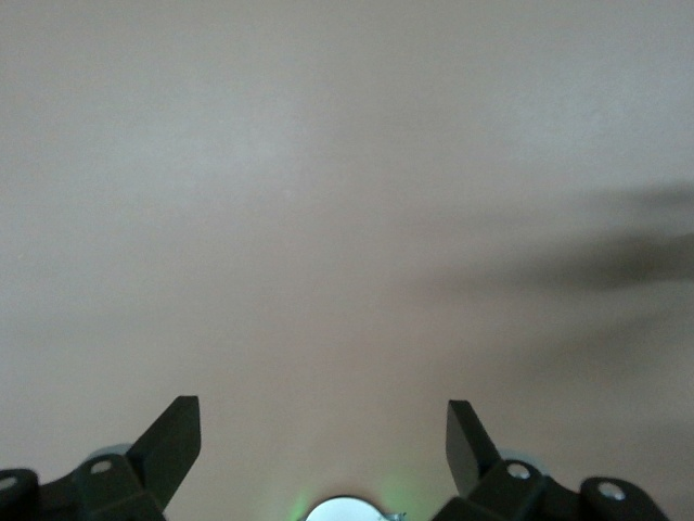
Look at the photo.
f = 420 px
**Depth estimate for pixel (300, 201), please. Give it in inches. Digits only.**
24.5

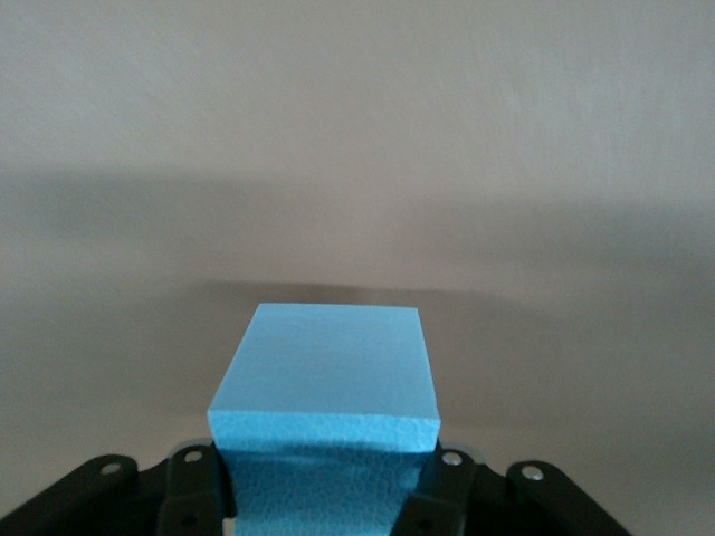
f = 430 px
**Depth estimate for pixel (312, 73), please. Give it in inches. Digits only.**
7.4

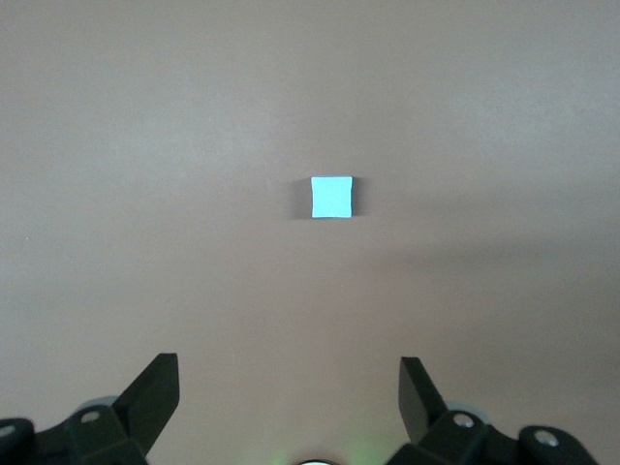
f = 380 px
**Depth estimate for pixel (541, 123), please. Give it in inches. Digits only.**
22.9

